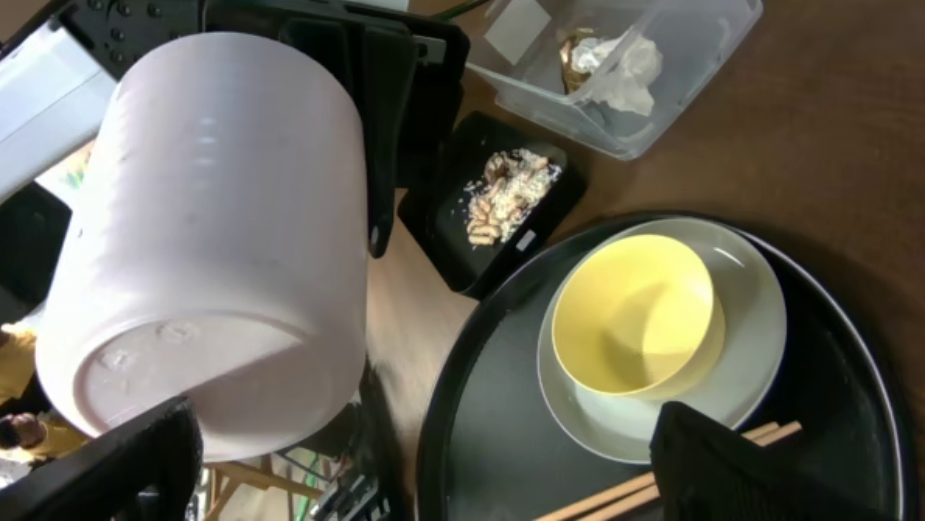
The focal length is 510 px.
In this shot, the vertical image direction of the bowl @ 639,318 with respect to the shallow black tray @ 506,468 is up.
To come in line with the gripper, the shallow black tray @ 506,468 has to travel across the image to the left.
Best lateral move for the gripper to clear the bowl @ 639,318: left.
